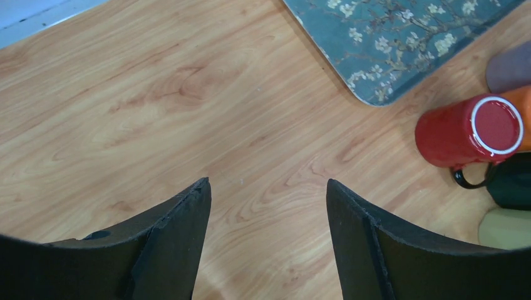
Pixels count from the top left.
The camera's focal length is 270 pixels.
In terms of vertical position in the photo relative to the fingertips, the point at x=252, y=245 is further down.
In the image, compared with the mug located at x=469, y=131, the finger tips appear lower.
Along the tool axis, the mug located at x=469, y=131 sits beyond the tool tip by 5.3 inches.
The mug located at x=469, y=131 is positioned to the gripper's right.
